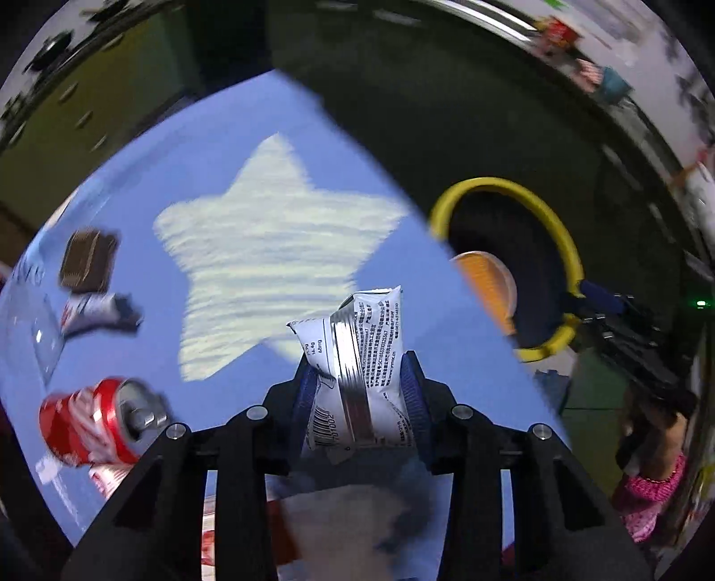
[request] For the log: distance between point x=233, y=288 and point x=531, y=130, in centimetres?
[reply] 69.1 centimetres
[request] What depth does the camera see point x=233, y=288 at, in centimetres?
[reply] 18.5 centimetres
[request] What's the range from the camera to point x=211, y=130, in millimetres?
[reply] 215 millimetres
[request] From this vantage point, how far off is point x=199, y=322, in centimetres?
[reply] 17.6 centimetres
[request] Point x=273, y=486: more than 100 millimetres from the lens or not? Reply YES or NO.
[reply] YES
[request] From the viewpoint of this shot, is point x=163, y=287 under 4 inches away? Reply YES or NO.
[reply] NO
